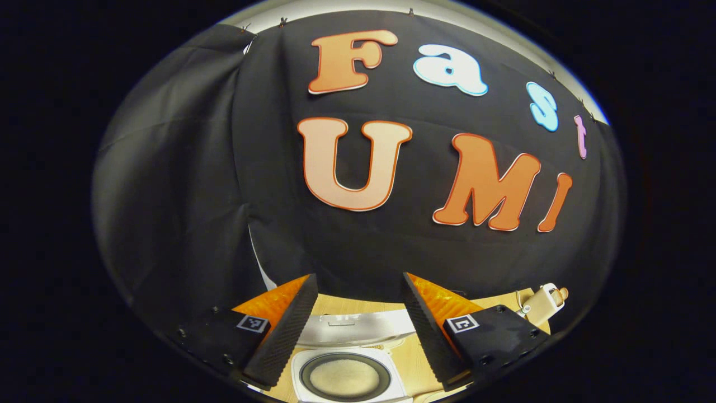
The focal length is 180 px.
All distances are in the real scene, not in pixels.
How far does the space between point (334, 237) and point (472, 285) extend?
645mm

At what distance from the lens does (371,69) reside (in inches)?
14.87

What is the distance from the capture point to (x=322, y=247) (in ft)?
2.21

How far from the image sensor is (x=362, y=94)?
0.42 metres

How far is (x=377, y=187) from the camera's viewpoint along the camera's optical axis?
511mm

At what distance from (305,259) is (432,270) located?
1.803ft

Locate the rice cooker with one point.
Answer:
(348, 376)

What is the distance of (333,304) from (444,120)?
2.518 feet

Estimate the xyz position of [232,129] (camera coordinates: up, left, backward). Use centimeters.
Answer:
(32.4, 48.5, -50.8)

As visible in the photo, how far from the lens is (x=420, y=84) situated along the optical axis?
37.0cm

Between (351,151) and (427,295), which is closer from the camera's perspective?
(427,295)

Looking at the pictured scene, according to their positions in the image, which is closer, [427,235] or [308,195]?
[427,235]

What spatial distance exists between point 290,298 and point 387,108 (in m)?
0.50

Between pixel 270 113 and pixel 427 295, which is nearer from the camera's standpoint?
pixel 427 295

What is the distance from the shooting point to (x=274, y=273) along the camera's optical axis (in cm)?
79.0

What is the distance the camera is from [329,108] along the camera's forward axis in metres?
0.45

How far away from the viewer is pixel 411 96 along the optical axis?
39.0 cm

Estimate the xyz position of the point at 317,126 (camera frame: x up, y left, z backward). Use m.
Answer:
(0.260, 0.123, -0.482)
